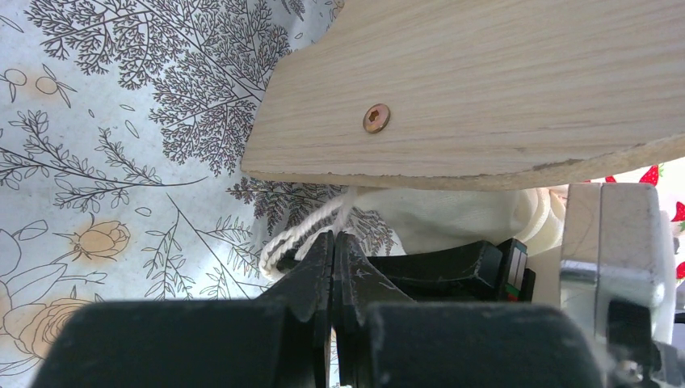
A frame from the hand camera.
pixel x=175, y=148 further from lens than pixel x=69, y=246
Answer yes or no.

yes

Report the depth value at pixel x=31, y=232.

0.138 m

Please report the distance between the lens and pixel x=25, y=357.

0.140 m

Which one is more in the foreground, pixel x=421, y=174 or pixel x=424, y=238?

pixel x=421, y=174

